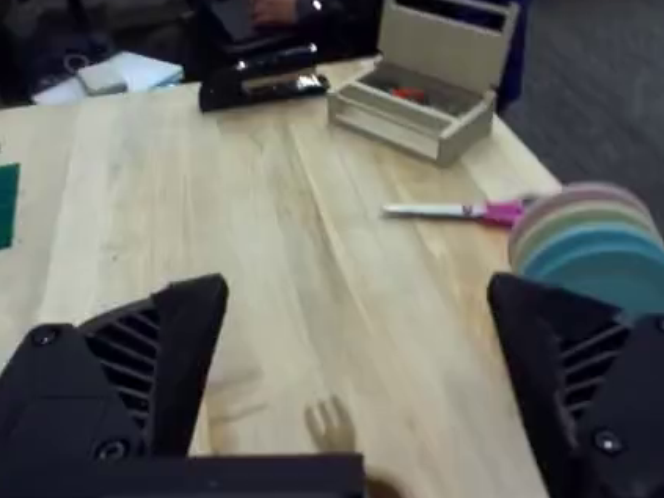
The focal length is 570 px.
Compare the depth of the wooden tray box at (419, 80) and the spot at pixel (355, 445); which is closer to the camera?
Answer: The spot at pixel (355, 445).
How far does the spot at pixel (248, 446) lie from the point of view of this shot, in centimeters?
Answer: About 41.9 centimeters.
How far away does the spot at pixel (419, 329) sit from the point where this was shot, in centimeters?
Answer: About 49.0 centimeters.
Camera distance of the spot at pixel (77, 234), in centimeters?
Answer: About 61.3 centimeters.
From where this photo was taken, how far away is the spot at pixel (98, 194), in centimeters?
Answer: About 66.5 centimeters.
